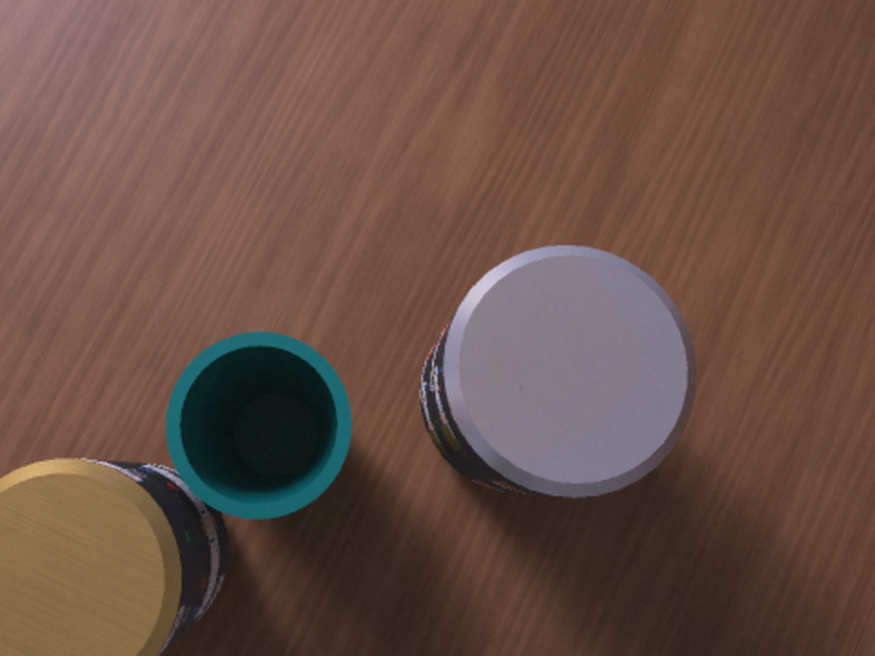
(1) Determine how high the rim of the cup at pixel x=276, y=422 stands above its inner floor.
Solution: 8.0 centimeters.
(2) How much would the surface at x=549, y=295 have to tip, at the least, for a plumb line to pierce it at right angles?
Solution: 0°.
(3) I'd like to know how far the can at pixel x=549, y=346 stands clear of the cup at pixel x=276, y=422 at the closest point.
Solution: 2.8 centimeters.
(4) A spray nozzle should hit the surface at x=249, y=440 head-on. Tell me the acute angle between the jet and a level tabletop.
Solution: 90°.
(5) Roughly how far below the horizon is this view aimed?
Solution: 81°.
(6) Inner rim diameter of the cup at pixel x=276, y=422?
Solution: 4.9 centimeters.
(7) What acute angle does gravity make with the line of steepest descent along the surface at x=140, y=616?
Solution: 90°.
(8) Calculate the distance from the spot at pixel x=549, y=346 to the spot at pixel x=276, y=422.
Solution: 13.9 centimeters.
